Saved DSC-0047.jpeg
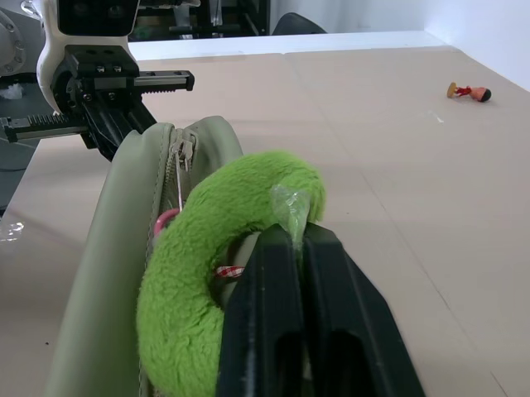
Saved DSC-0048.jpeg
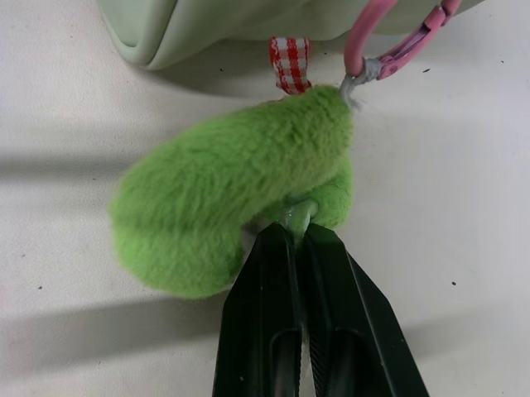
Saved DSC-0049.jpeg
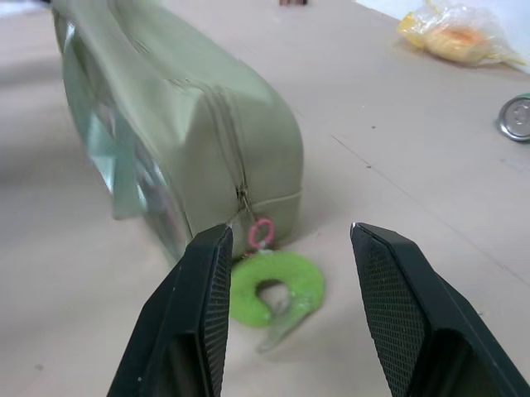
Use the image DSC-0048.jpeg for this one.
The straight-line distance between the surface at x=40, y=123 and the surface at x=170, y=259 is 55 mm.
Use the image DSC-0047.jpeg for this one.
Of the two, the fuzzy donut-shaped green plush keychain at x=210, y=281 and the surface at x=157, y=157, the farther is the surface at x=157, y=157.
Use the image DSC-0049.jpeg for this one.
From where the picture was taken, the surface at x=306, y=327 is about 217 mm away.
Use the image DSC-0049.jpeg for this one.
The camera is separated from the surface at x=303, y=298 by 232 mm.
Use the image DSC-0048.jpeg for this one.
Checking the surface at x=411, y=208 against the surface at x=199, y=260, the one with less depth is the surface at x=199, y=260.
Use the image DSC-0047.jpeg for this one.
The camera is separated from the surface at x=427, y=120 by 469 mm.
